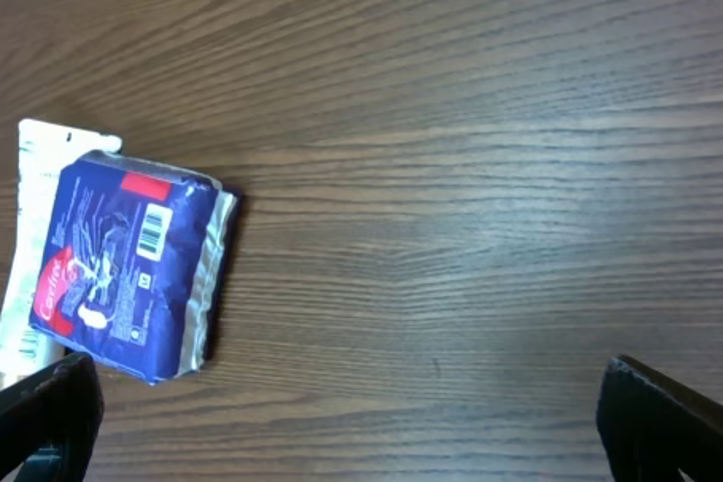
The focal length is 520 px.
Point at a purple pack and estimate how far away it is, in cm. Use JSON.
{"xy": [145, 213], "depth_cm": 32.0}
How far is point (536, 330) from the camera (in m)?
0.284
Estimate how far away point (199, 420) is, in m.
0.360
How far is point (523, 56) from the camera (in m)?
0.300
